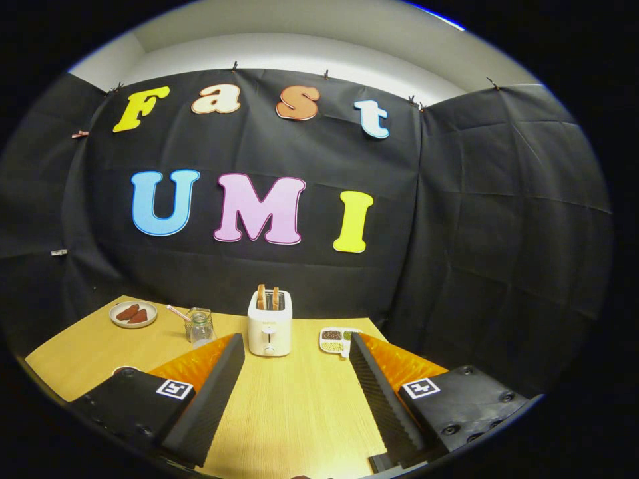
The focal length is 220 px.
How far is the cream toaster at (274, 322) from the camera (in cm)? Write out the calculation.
True span ≈ 11.6 cm
Endpoints: (247, 322), (291, 322)
Span in the image = 291 - 247 = 44 px
Distance = focal length * true span / span in the image = 220 * 11.6 / 44 = 58.0 cm
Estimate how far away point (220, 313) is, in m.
0.816
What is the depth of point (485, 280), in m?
0.615
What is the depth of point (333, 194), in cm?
88.4
